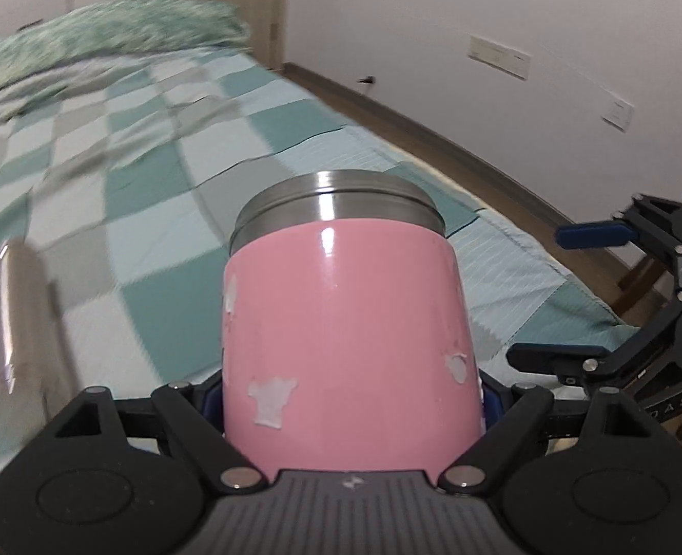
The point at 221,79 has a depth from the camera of fifty-seven centimetres.
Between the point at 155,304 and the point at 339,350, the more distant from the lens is the point at 155,304.
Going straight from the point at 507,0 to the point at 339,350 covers one hundred forty-two centimetres.
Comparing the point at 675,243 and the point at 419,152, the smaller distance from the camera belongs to the point at 675,243.
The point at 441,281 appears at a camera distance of ten centimetres.
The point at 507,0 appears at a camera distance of ninety-six centimetres.
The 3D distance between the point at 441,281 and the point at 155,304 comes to twenty-three centimetres.
